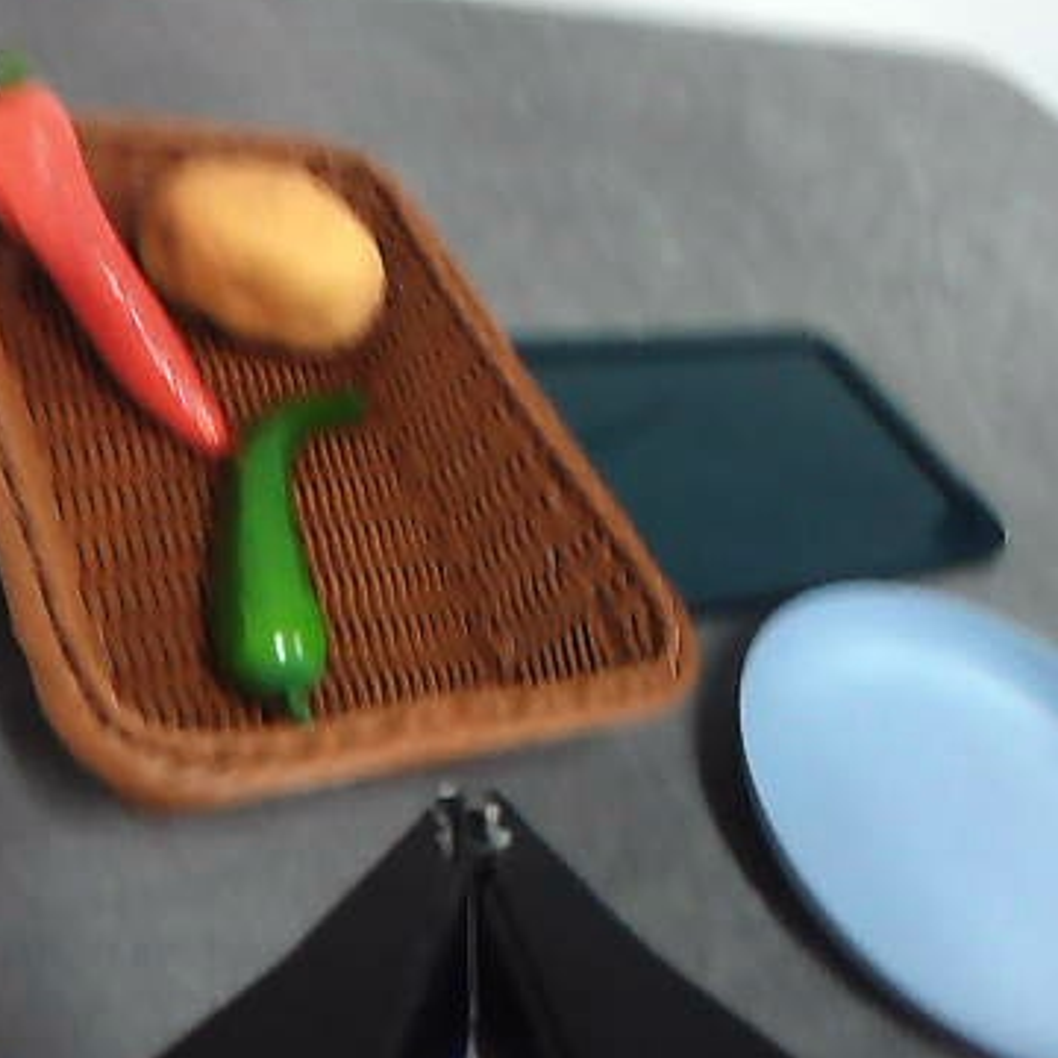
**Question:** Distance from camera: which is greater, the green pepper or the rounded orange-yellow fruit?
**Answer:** the rounded orange-yellow fruit

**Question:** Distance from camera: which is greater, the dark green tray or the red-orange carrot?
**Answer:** the dark green tray

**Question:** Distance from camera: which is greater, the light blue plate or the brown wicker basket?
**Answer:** the light blue plate

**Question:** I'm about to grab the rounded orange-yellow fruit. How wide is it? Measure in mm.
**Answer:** 91 mm

